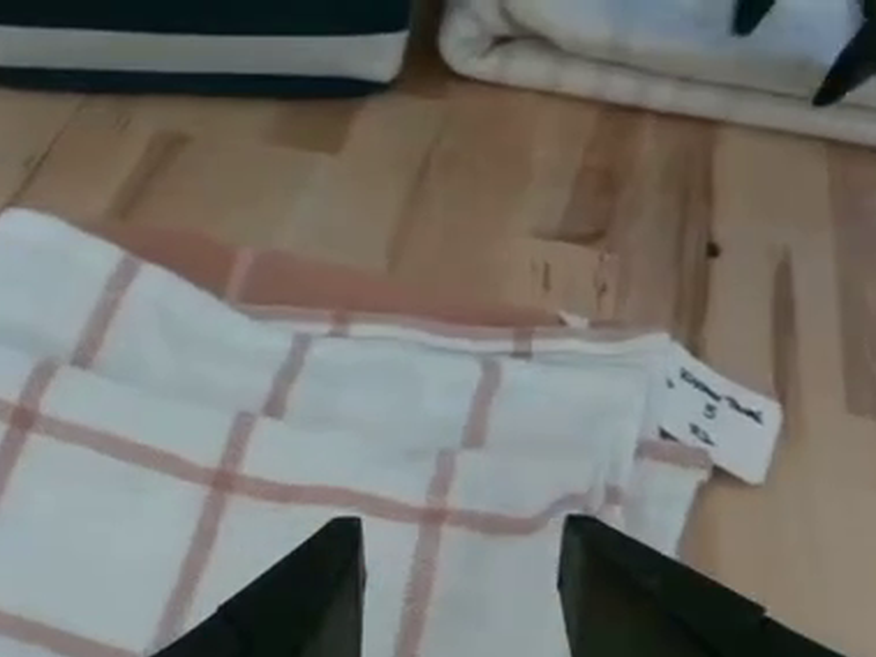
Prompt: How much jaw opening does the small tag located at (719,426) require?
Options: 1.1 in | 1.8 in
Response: 1.8 in

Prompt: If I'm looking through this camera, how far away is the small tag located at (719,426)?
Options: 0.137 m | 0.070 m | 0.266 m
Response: 0.266 m

